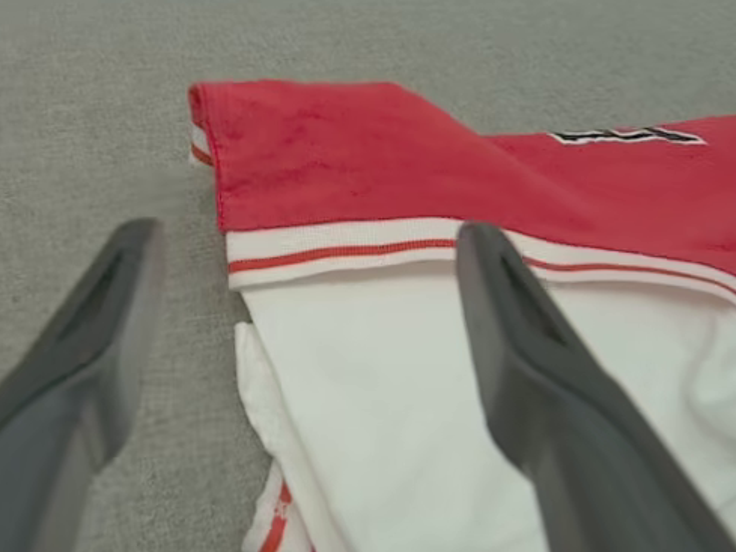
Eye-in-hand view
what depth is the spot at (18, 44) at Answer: 12.7 inches
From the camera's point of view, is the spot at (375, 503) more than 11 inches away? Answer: no
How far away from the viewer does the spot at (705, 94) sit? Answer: 14.6 inches
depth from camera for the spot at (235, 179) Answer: 8.9 inches
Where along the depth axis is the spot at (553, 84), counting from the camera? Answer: 14.0 inches
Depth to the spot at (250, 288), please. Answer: 8.9 inches
